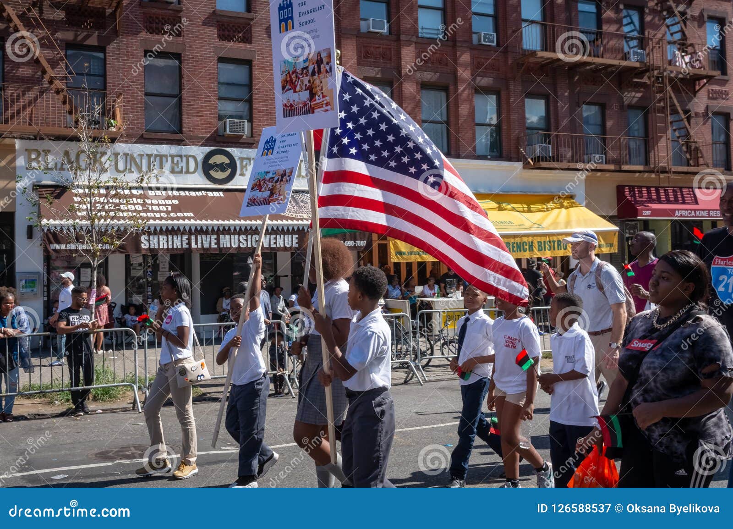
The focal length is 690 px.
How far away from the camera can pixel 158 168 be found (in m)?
17.9

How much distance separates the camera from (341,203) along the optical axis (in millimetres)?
5652

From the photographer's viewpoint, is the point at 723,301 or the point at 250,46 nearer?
the point at 723,301

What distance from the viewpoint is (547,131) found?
23297 mm

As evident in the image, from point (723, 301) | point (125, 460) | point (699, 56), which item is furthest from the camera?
point (699, 56)

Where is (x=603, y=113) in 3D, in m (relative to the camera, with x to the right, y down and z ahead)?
(8.29, -5.27, 24.27)

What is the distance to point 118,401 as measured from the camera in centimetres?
1052

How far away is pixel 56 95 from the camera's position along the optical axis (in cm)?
1688

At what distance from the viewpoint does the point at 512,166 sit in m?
22.6

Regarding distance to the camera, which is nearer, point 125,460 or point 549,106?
point 125,460

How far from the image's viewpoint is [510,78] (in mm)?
22484

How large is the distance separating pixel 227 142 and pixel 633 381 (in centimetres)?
1669

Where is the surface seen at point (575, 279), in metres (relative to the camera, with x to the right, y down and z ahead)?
(2.14, 0.15, 7.10)

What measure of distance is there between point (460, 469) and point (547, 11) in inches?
819

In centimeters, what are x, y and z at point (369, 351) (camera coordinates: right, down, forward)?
(2, 51, 409)

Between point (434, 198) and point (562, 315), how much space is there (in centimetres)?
136

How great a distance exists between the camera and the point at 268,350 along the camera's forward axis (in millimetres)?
10484

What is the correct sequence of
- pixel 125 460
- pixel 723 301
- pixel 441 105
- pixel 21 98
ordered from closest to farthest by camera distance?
pixel 723 301
pixel 125 460
pixel 21 98
pixel 441 105

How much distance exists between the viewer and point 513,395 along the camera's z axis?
5.36m

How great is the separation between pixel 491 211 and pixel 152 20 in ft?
36.4

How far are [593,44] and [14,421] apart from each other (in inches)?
838

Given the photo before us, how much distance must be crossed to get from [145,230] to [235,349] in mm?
11192
